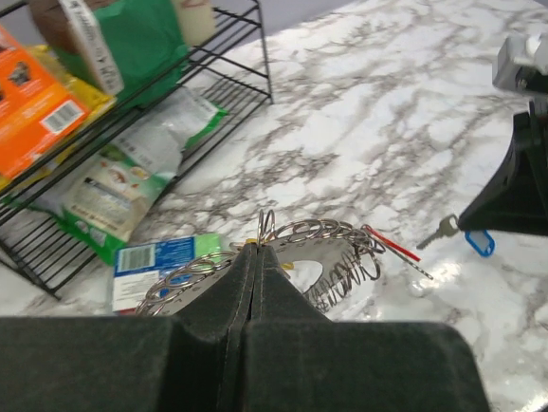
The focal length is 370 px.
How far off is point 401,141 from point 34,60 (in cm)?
47.2

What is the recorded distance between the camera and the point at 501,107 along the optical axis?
1.916 ft

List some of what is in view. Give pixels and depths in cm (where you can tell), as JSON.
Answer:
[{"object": "keyring", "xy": [334, 234]}, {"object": "blue-and-green packet", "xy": [163, 257], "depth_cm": 40.9}]

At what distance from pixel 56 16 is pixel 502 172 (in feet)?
1.396

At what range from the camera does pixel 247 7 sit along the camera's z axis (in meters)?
0.674

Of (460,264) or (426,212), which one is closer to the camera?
(460,264)

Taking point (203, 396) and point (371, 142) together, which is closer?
point (203, 396)

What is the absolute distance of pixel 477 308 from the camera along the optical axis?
1.382 ft

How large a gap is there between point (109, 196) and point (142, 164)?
2.37 inches

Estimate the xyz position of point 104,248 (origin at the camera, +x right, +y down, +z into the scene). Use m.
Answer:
(-0.197, 0.049, 0.431)

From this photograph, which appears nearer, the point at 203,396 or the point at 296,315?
the point at 203,396

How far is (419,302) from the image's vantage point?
0.430 metres

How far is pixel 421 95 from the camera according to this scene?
611 mm

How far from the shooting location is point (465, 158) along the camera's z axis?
0.536 meters

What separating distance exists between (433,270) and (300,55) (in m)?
0.454

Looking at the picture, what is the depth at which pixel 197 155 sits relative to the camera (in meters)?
0.570

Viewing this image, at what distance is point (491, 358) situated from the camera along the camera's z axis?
15.45 inches

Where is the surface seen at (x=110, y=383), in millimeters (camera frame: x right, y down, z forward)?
(-13, 15, 30)
